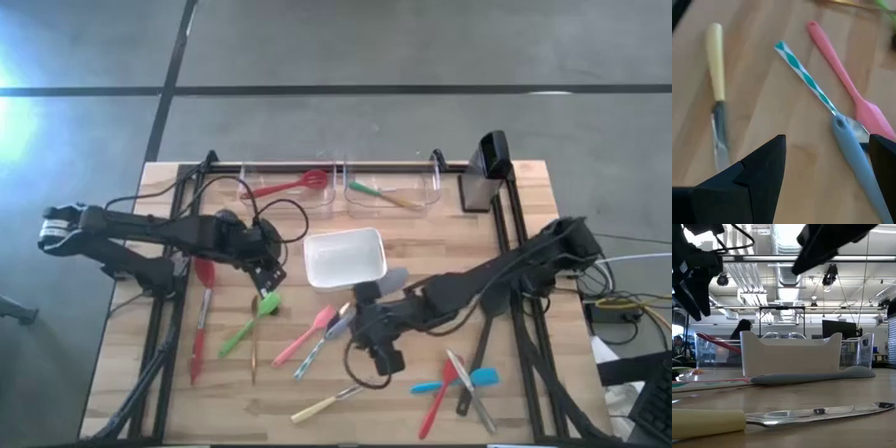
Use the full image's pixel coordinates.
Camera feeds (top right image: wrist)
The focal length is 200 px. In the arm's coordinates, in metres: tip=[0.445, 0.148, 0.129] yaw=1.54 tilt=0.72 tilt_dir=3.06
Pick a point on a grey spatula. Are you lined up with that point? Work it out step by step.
Grey spatula: pixel (859, 164)
Where the gripper would land if it went straight down: (816, 166)
Gap right in the picture ≈ 0.049 m
Gap up in the picture ≈ 0.003 m
Picture right, in the arm's axes = (cos(yaw), sin(yaw)) = (cos(1.54), sin(1.54)) = (0.031, 1.000)
Picture up, in the arm's axes = (-sin(yaw), cos(yaw)) = (-1.000, 0.031)
Move = gap right · picture right + gap up · picture up = 0.049 · (0.031, 1.000) + 0.003 · (-1.000, 0.031) = (-0.001, 0.049) m
New position = tip + move = (0.445, 0.148) + (-0.001, 0.049) = (0.444, 0.197) m
Distance to move = √((-0.001)² + 0.049²) = 0.049 m
Lined up (within 0.02 m)? 0.049 ≥ 0.02, so no
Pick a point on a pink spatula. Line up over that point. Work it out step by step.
Pink spatula: pixel (846, 84)
Where the gripper would land if it went straight down: (816, 166)
Gap right in the picture ≈ 0.039 m
Gap up in the picture ≈ 0.105 m
Picture right, in the arm's axes = (cos(yaw), sin(yaw)) = (cos(1.54), sin(1.54)) = (0.031, 1.000)
Picture up, in the arm's axes = (-sin(yaw), cos(yaw)) = (-1.000, 0.031)
Move = gap right · picture right + gap up · picture up = 0.039 · (0.031, 1.000) + 0.105 · (-1.000, 0.031) = (-0.104, 0.042) m
New position = tip + move = (0.445, 0.148) + (-0.104, 0.042) = (0.341, 0.190) m
Distance to move = √((-0.104)² + 0.042²) = 0.112 m
Lined up to begin with (within 0.02 m)? 0.112 ≥ 0.02, so no
